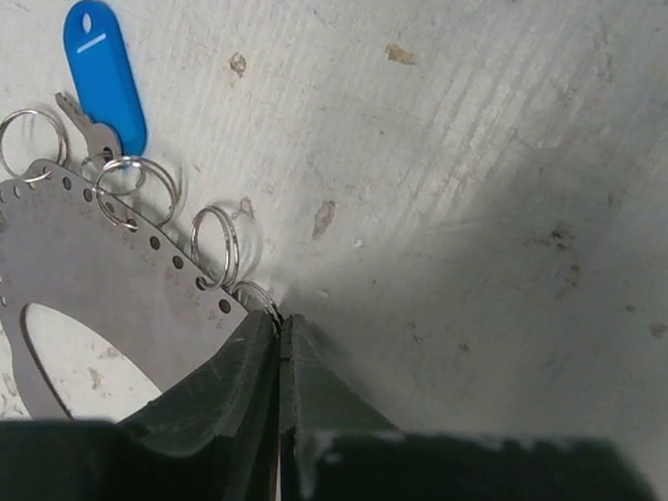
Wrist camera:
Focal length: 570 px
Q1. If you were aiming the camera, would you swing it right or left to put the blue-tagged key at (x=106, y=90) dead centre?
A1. left

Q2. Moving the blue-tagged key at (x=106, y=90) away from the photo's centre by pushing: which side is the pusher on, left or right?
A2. right

